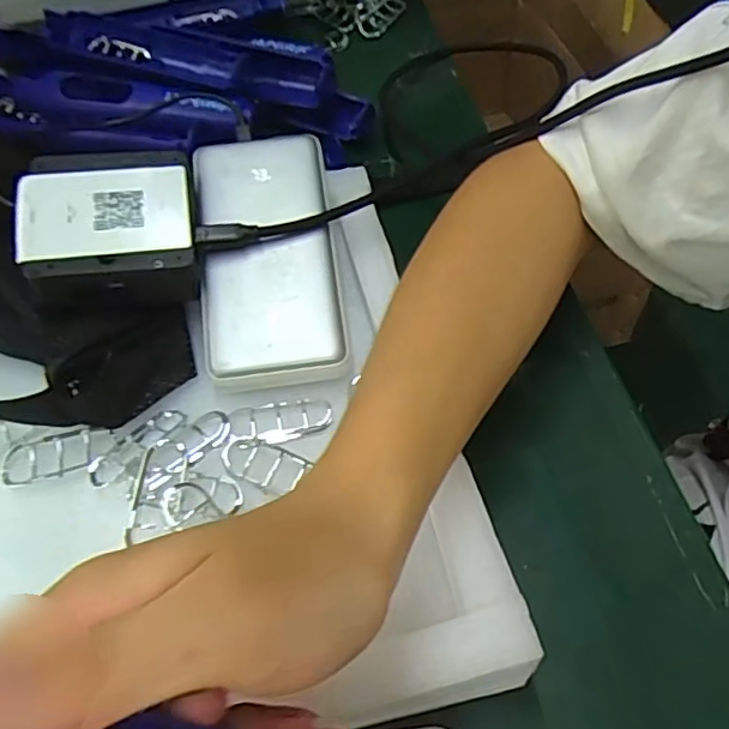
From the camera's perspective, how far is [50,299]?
0.34 meters

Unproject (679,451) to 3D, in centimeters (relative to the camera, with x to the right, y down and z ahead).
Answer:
(24.8, 6.9, 53.7)

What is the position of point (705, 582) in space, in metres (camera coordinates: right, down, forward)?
(0.152, 0.097, 0.304)

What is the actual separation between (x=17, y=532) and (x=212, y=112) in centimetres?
29.6

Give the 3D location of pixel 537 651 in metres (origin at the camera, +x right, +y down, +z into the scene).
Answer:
(0.062, 0.104, 0.246)

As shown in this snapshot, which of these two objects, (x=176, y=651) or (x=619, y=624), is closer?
(x=176, y=651)

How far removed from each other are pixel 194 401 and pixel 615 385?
22.0cm

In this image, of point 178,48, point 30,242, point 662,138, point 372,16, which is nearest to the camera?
point 662,138

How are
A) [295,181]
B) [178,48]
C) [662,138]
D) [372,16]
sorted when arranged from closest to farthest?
[662,138] → [295,181] → [178,48] → [372,16]

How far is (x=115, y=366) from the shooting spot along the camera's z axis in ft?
1.05

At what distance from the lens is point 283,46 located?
0.51m

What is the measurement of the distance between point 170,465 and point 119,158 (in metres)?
0.16

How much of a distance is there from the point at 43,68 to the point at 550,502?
18.05 inches

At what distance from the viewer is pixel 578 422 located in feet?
1.17

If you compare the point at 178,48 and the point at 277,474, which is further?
the point at 178,48

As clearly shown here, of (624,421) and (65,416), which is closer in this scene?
(65,416)

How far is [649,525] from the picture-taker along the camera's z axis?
32.0 cm

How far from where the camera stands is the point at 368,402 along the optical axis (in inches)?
9.93

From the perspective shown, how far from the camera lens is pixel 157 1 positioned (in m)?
0.55

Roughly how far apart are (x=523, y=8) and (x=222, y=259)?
2.968ft

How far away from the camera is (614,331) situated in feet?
2.78

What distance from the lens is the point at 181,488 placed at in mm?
300

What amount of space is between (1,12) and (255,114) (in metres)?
0.26
